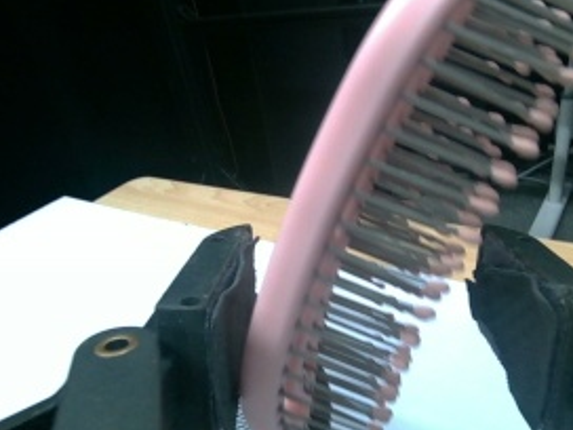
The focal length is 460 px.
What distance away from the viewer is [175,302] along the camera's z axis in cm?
7.4

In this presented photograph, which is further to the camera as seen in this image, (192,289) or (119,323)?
(119,323)

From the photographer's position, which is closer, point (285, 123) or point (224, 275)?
point (224, 275)

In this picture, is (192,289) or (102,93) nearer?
(192,289)

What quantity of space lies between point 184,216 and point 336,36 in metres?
1.03

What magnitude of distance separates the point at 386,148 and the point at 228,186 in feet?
4.78

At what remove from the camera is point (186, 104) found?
135.7cm

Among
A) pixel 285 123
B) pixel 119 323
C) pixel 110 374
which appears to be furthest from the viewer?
pixel 285 123

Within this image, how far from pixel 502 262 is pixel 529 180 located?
1.83 m

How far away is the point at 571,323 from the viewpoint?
67mm

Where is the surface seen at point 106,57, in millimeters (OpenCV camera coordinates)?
(-473, -415, 1271)

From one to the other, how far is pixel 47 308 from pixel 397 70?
14.63 inches

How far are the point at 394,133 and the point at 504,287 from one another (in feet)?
0.13

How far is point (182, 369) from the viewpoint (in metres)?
0.07

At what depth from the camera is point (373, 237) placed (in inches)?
2.92

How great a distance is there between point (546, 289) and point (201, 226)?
0.42 metres

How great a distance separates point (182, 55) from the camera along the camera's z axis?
1.30m

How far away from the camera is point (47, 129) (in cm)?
119.2

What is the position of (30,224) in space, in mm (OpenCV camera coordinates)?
(-265, 10, 501)

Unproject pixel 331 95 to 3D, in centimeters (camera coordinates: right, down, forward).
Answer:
(14.6, -37.4, 144.9)

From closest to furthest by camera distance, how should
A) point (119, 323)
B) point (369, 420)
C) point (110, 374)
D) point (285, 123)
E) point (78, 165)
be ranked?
point (110, 374)
point (369, 420)
point (119, 323)
point (78, 165)
point (285, 123)

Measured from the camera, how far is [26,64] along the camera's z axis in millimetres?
1130

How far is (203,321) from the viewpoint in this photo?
2.82 inches
